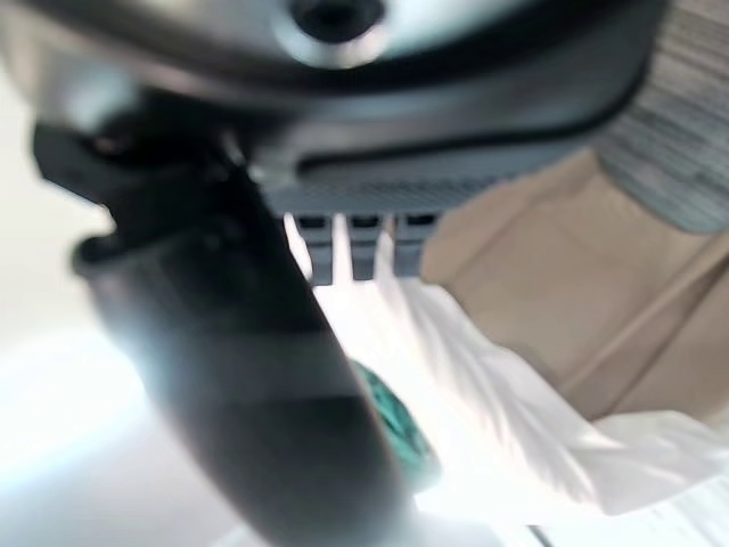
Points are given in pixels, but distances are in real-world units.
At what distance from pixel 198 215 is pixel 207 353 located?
25mm

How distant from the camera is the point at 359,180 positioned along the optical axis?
7.2 centimetres

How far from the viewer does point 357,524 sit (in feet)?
0.241

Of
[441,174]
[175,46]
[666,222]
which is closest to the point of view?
[175,46]

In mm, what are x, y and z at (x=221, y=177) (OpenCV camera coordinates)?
(-26, -20, 63)

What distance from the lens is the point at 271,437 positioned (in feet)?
0.215

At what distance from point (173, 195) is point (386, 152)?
3.8 centimetres

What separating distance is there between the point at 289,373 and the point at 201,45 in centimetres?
5.4

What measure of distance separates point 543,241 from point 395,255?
1.401 ft

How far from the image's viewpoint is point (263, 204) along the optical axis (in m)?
0.069

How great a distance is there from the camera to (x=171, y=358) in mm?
62

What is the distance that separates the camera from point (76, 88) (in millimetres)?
50

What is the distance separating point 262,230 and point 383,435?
0.055 m

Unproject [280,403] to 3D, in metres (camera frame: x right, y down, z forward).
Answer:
(-0.016, 0.023, 0.065)

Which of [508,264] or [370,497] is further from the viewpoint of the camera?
[508,264]

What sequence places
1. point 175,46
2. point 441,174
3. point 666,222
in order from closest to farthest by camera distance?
point 175,46 → point 441,174 → point 666,222

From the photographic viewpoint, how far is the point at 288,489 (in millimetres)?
68

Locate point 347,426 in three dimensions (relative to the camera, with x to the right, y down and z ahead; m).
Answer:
(-0.003, 0.030, 0.072)

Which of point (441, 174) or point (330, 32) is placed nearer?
point (330, 32)

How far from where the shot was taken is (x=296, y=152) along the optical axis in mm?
62

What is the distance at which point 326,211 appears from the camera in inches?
3.99

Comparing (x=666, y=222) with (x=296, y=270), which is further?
(x=666, y=222)

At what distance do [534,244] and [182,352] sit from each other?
530 millimetres
